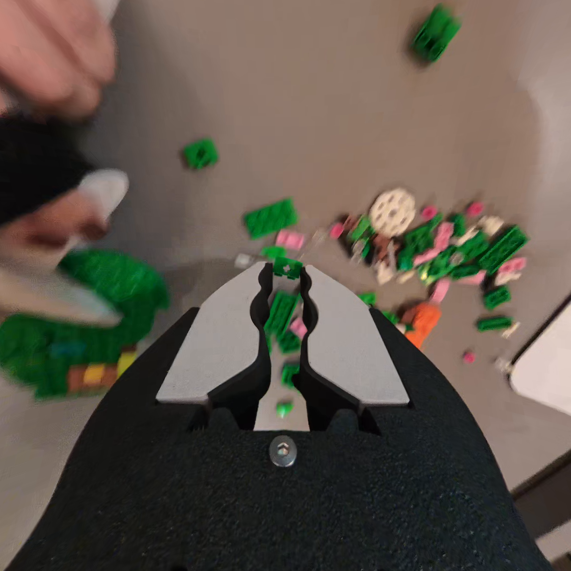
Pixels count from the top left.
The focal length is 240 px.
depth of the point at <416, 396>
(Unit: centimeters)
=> 6.4 cm
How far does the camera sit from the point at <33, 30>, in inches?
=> 2.6 in
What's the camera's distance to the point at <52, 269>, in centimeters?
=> 10.1 cm
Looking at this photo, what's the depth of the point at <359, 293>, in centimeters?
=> 17.6 cm
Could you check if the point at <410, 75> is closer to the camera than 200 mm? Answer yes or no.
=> yes
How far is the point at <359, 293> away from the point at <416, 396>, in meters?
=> 0.117 m
